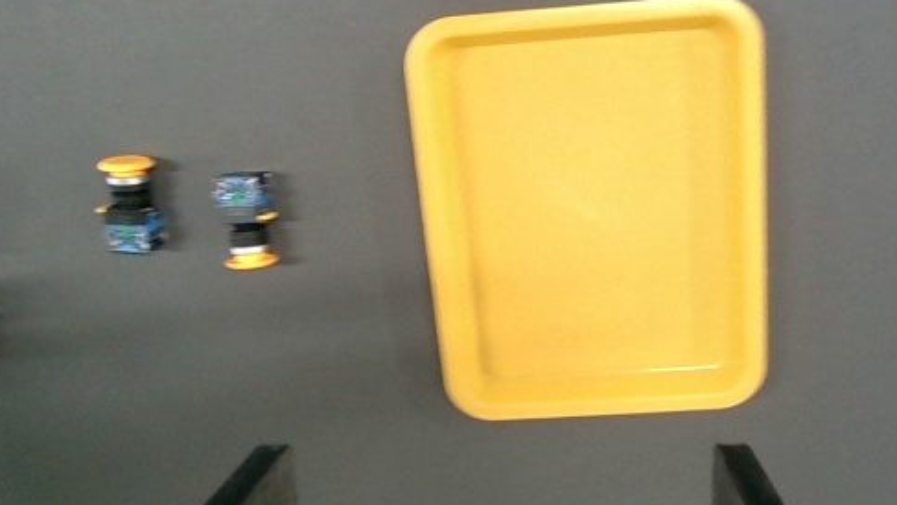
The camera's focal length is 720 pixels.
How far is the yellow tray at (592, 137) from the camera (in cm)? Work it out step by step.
Actual span ~ 33.2 cm
Edge pixels: (580, 7), (611, 412)
Span in pixels = sqrt((611 - 580)**2 + (412 - 7)**2) = 406 px
Distance from the camera = focal length * actual span / span in pixels = 720 * 33.2 / 406 = 58.9 cm
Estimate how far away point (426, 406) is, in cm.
64.5
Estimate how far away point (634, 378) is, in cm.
62.1
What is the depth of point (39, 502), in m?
0.698
